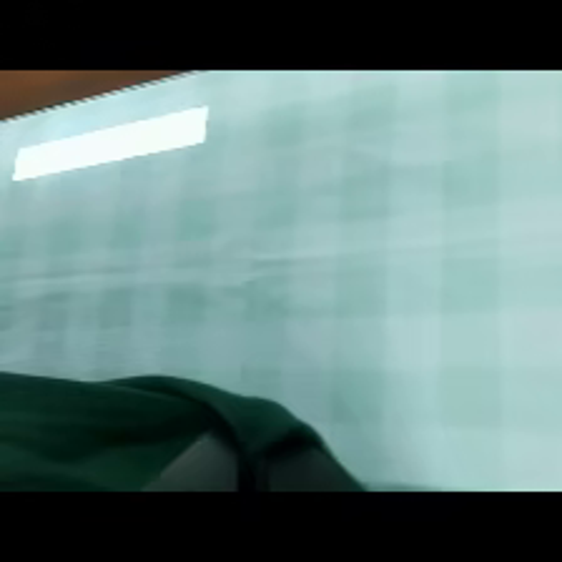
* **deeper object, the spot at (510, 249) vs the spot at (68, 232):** spot at (68, 232)
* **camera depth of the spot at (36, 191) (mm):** 640
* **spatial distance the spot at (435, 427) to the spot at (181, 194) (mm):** 312
